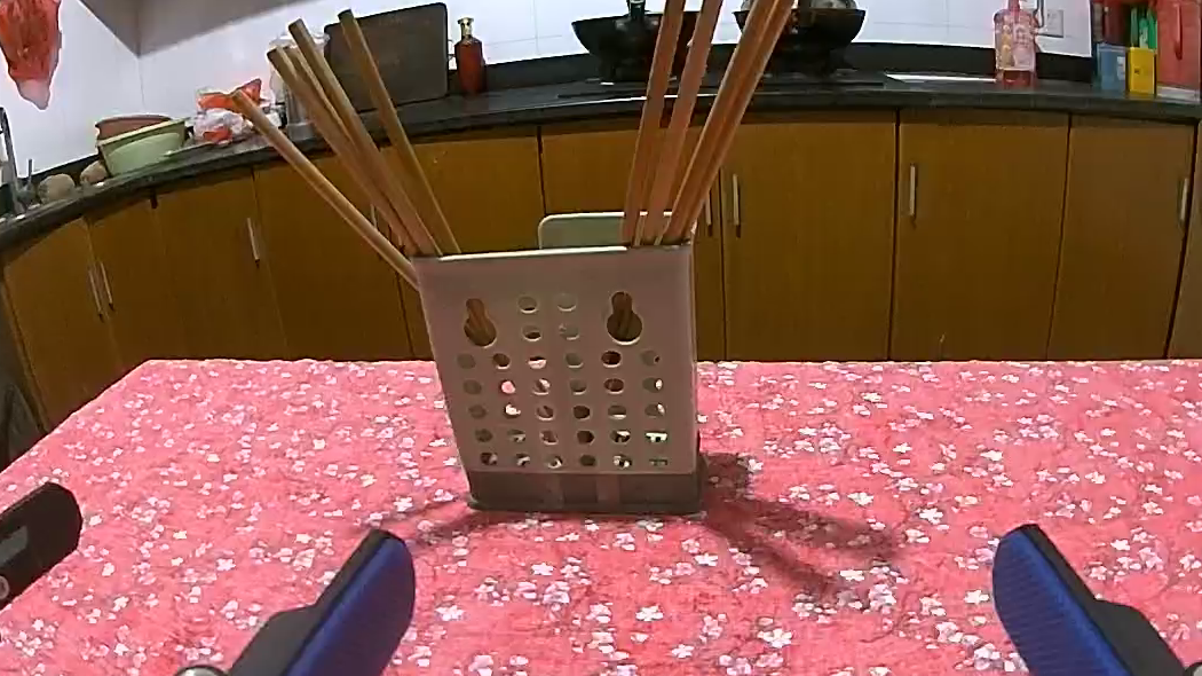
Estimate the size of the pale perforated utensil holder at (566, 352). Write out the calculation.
Real size: about 15.5 cm
Opposite edges: (552, 216), (563, 510)
Size in the image = sqrt((563 - 552)^2 + (510 - 216)^2) = 294 px
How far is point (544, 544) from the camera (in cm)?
33.7
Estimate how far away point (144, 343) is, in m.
1.417
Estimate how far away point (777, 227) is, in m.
1.492
